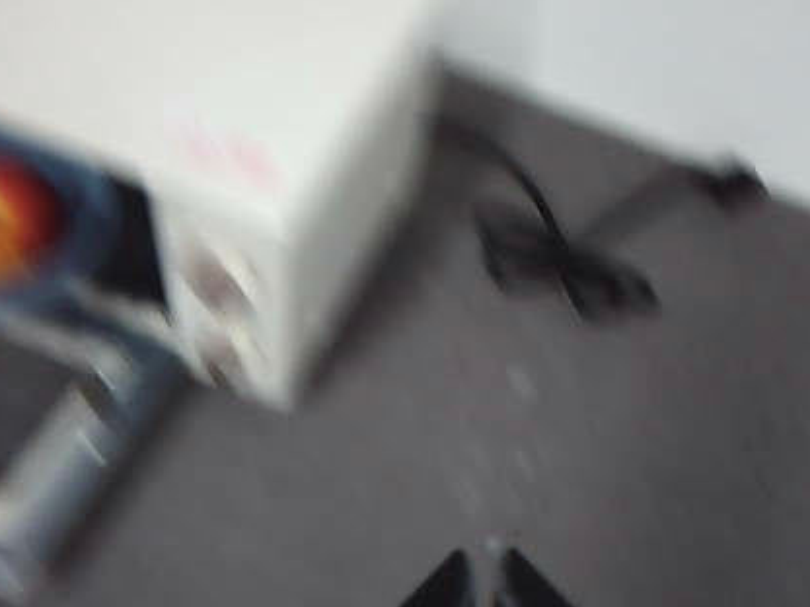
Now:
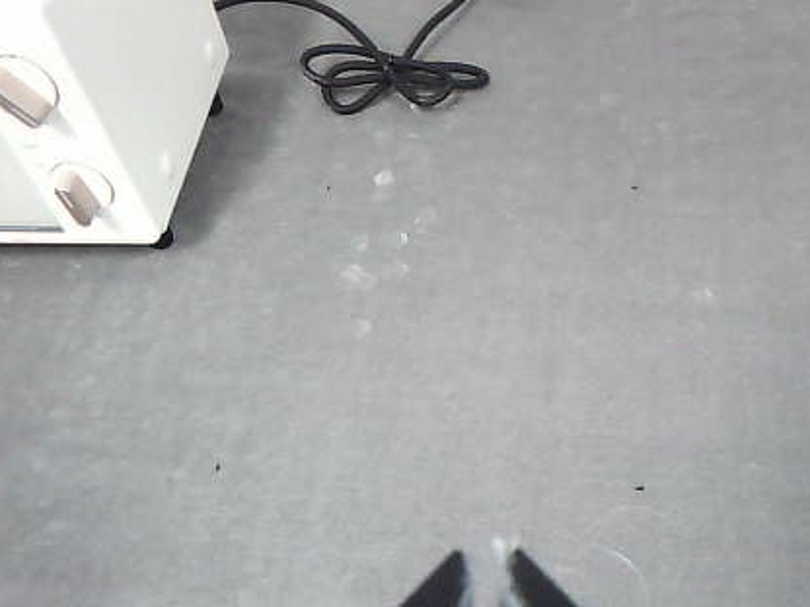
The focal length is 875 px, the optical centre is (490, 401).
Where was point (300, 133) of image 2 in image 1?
[457, 292]
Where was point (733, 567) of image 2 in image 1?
out of view
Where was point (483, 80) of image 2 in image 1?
[655, 300]
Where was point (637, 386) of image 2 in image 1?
out of view
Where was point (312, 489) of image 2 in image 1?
out of view
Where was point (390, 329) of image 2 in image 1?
hidden
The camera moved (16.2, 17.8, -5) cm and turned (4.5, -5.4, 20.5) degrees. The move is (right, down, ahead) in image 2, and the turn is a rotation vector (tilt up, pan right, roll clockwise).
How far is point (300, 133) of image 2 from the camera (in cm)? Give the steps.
In image 1: (457, 292)
Lens distortion: small
Corrected for the turn = (457, 292) rotated by (-4.5, 5.4, -20.5) degrees = (514, 364)
Parallax in y = 364 − 133 = 231 px
Pixels from centre = 364 − 401 = -37 px
Depth = (focal length × move down − pixels from centre × move ahead) / parallax = (875 × 17.8 − (-37) × (-5)) / 231 = (15575 − 185) / 231 = 15390 / 231 = 66.6 cm
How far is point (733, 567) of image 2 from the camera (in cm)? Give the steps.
In image 1: out of view, so can't triangulate
Depth ≈ 46.6 cm
